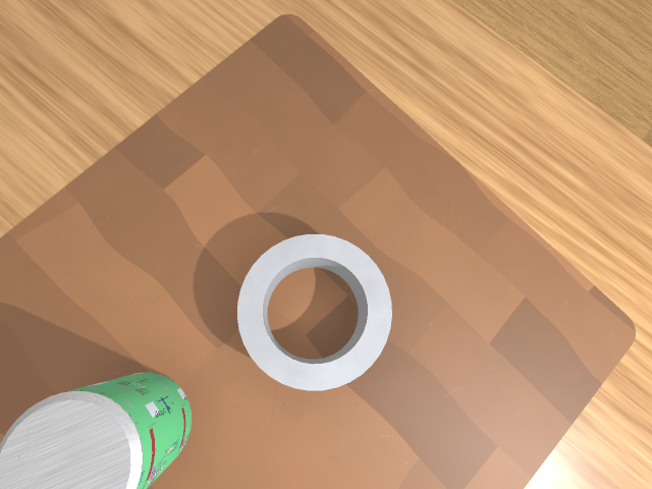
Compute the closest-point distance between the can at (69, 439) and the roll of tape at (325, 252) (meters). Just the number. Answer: 0.062
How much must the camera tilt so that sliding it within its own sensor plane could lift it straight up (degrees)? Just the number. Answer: 77
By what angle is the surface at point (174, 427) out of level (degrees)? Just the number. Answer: 90
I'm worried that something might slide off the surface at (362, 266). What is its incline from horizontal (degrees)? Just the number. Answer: 0
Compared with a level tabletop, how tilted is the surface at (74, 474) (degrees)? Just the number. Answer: 0
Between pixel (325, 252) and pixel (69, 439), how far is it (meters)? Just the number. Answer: 0.187
